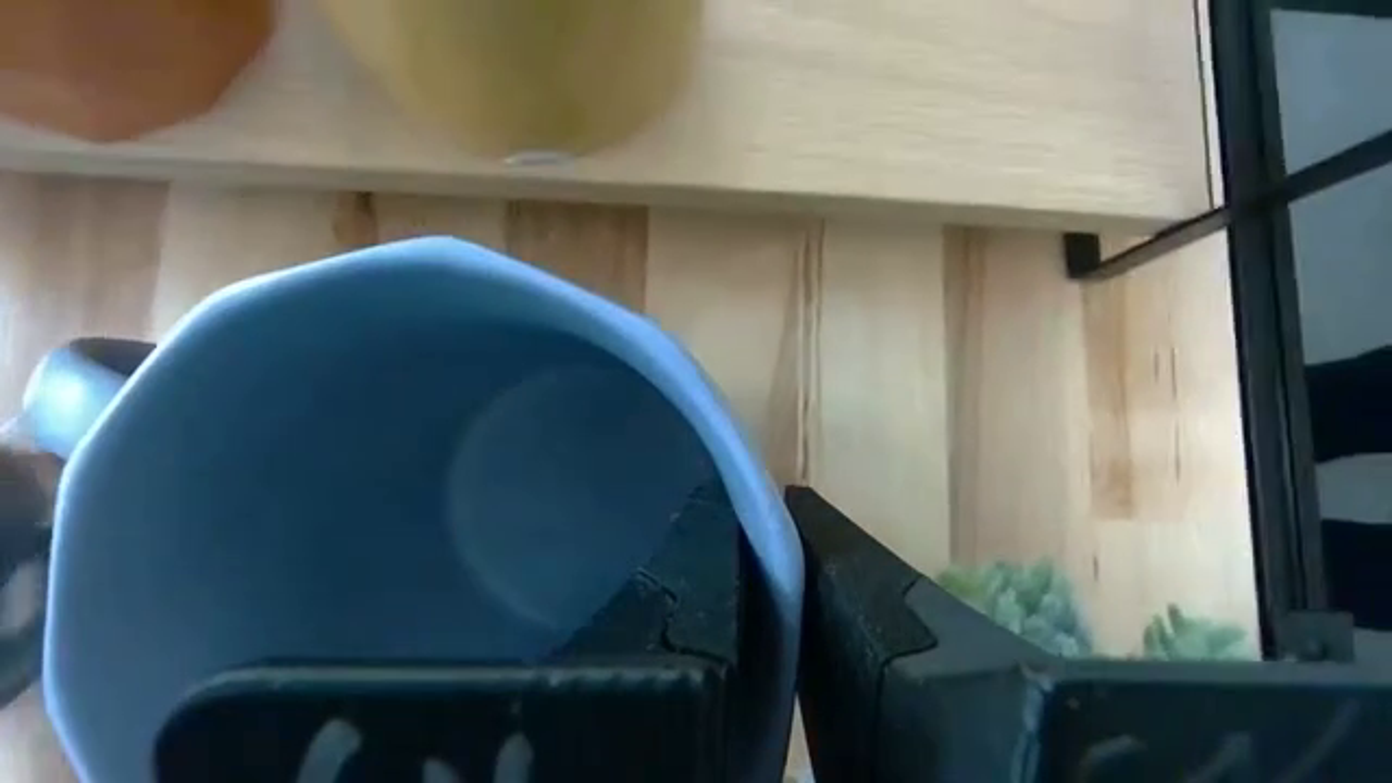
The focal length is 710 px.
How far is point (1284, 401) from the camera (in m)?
0.21
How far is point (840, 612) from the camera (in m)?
0.07
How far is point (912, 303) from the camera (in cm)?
20.4
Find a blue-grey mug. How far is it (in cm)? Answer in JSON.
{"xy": [416, 501], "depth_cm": 13.0}
